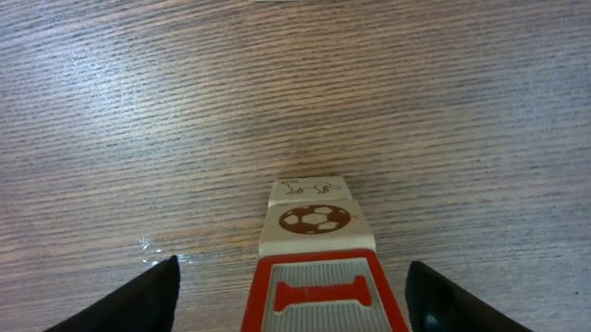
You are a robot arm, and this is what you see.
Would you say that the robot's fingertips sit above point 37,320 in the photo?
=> yes
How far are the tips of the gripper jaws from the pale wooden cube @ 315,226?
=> 1.7cm
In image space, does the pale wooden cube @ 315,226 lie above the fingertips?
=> yes
